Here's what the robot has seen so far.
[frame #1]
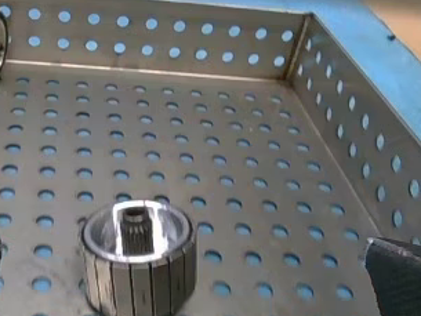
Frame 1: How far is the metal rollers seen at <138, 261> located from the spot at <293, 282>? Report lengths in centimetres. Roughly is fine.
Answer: 6cm
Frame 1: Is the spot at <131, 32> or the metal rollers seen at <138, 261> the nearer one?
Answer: the metal rollers seen at <138, 261>
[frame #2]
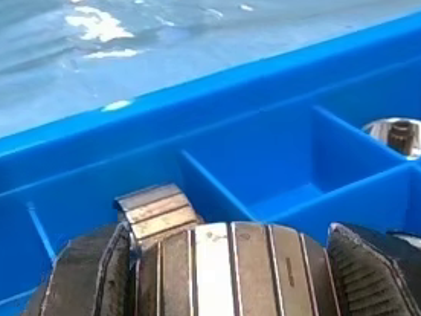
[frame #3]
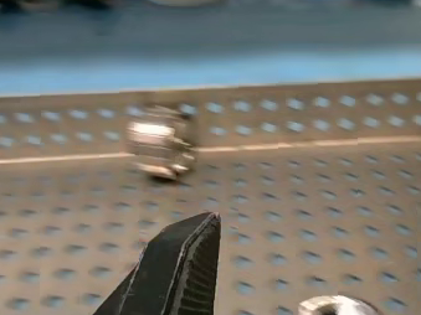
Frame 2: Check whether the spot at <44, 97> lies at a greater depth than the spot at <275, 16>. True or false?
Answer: false
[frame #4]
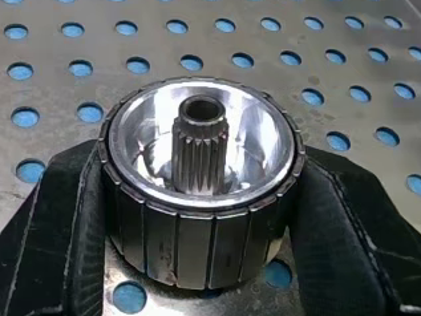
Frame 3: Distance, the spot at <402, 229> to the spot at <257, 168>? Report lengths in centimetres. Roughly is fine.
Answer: 8cm
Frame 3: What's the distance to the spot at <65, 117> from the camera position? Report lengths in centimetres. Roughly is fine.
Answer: 28cm
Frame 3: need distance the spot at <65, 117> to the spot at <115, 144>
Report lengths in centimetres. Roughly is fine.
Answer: 3cm
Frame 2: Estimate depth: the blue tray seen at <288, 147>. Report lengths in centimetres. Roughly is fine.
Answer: 22cm
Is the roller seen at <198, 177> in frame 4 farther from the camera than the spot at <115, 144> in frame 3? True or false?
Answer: false
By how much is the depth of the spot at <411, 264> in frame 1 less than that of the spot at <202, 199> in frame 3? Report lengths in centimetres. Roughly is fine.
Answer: 15cm
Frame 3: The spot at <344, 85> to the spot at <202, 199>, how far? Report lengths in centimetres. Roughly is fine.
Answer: 10cm
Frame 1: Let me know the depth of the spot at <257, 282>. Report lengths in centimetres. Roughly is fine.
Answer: 18cm
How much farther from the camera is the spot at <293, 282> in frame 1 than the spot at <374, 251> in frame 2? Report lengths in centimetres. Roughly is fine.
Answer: 10cm
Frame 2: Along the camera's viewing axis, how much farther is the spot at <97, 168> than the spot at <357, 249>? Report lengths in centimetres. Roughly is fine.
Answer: 10cm
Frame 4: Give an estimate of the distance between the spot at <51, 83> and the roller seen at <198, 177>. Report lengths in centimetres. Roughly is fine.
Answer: 5cm
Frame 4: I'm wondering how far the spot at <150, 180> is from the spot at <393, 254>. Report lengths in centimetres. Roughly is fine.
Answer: 4cm
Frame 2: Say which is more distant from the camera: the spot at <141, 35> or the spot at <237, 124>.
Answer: the spot at <141, 35>
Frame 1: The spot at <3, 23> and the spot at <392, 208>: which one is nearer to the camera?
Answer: the spot at <392, 208>
